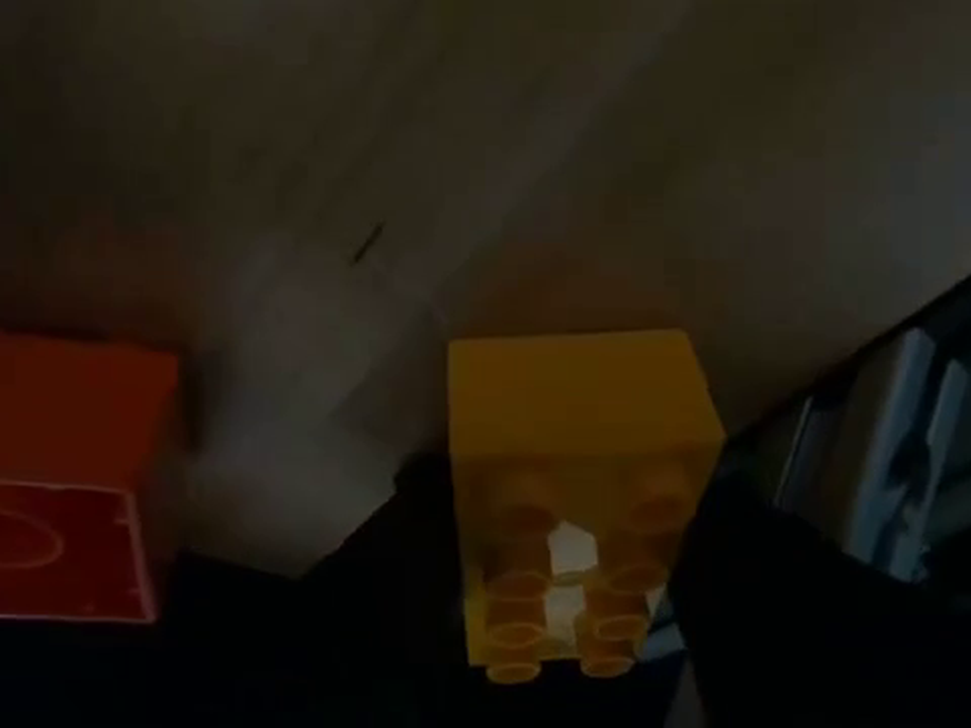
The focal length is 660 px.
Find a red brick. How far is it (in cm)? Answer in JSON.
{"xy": [7, 486], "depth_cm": 6.9}
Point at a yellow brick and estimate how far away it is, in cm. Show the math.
Location: (577, 486)
Edge pixels: (457, 512), (699, 500)
Span in pixels = sqrt((699 - 457)^2 + (512 - 500)^2) = 242 px
True span: about 2.9 cm
Distance = focal length * true span / span in pixels = 660 * 2.9 / 242 = 7.9 cm
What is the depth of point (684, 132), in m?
0.062
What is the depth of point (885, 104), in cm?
6.1
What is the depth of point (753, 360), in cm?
8.6
